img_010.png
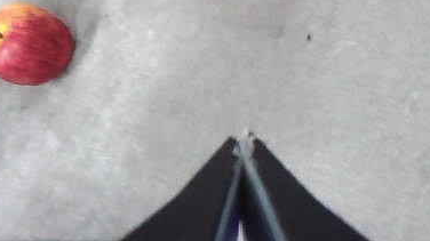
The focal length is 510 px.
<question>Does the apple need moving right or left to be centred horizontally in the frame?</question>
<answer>right</answer>
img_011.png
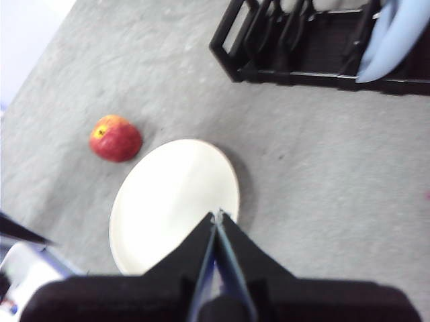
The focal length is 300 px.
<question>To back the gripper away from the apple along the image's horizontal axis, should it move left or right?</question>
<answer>right</answer>
